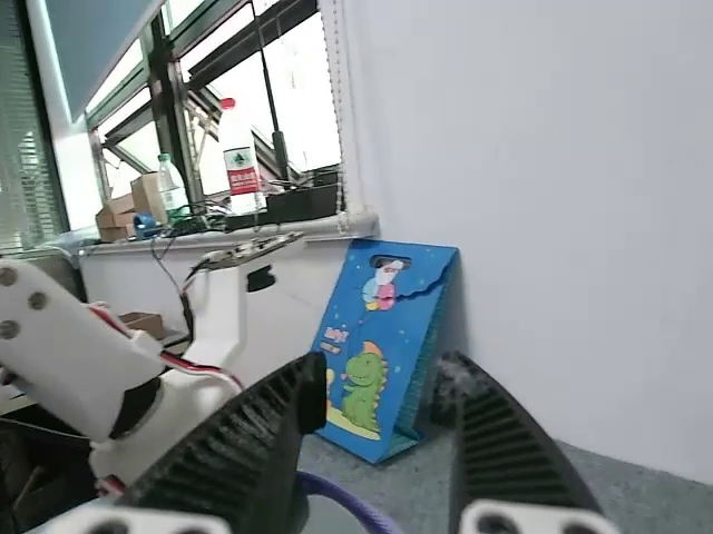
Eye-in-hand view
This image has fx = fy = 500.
I want to know how far pixel column 683, row 205 is from the camera.
Approximately 41.7 centimeters
Between pixel column 285, row 78 and pixel column 154, row 336, what's the distance?
Approximately 71.7 centimeters
Tell me how far into the scene pixel column 637, row 181 sits, measured from the camera.
Approximately 44.0 centimeters
Quick check: how far is pixel column 534, row 235 from pixel column 176, row 177?
Approximately 114.7 centimeters
Of pixel column 154, row 336 and pixel column 534, row 235, which lies nearer to the camera?
Pixel column 534, row 235
What is the depth value of pixel column 285, row 78?
Approximately 102.9 centimeters
What's the depth of pixel column 175, row 149 in this frame?
Approximately 148.9 centimeters
